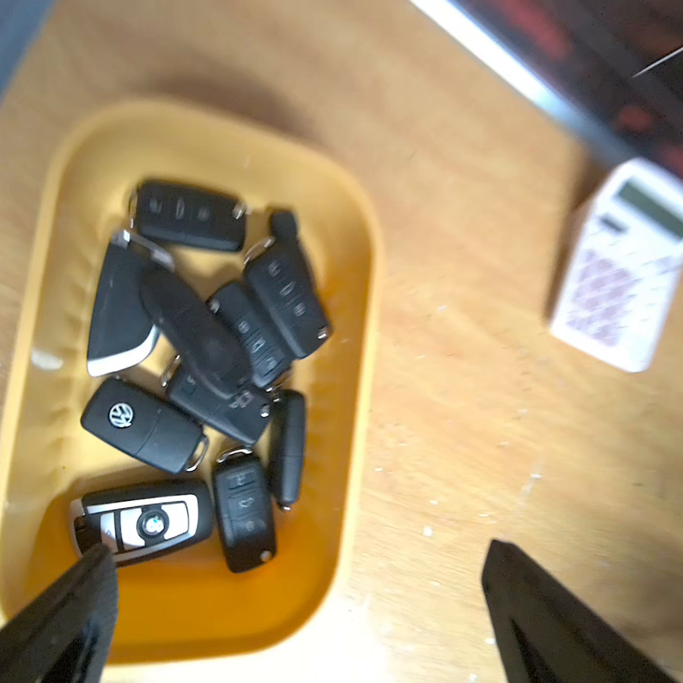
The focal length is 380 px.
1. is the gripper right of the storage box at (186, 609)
yes
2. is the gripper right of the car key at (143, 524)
yes
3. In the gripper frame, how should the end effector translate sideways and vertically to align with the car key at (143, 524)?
Move the gripper 88 millimeters left and 99 millimeters down.
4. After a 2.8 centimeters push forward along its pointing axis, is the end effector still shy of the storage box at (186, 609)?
yes
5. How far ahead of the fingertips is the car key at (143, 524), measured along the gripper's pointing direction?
About 92 millimeters along the axis.
